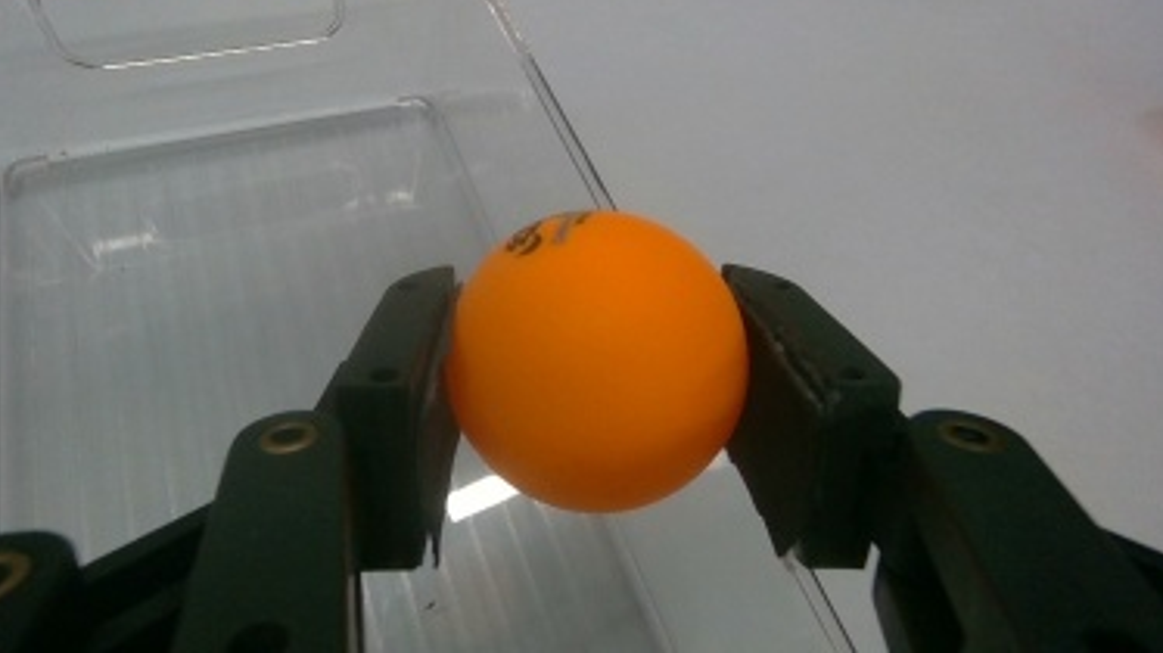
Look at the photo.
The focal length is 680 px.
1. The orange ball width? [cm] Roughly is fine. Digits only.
3
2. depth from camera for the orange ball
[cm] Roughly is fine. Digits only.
7
